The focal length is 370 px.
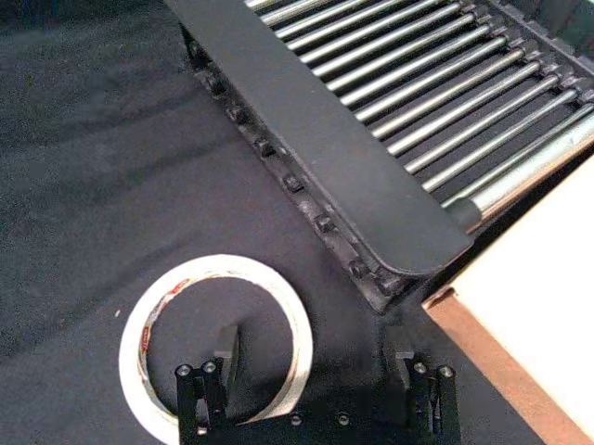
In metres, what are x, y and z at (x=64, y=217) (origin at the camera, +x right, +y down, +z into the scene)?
(-0.141, -0.006, 0.217)

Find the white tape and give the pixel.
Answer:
[216,343]

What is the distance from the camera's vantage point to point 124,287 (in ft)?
0.651

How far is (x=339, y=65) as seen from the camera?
0.257 metres

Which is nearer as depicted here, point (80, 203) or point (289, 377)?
point (289, 377)

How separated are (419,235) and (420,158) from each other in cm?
11.7

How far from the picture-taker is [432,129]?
232 mm

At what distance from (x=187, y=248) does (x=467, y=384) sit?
0.537 ft

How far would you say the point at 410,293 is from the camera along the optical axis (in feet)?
0.616

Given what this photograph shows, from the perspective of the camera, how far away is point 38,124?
0.249 meters

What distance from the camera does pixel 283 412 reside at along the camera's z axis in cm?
16.4

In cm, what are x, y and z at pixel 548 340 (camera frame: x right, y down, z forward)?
(10.6, 4.8, 15.4)

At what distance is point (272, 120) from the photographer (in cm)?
13.9

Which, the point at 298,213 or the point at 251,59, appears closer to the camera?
the point at 251,59

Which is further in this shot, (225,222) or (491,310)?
(225,222)

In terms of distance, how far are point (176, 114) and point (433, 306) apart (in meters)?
0.206

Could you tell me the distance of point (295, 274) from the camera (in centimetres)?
20.3

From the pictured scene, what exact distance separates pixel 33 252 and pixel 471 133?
0.898 ft
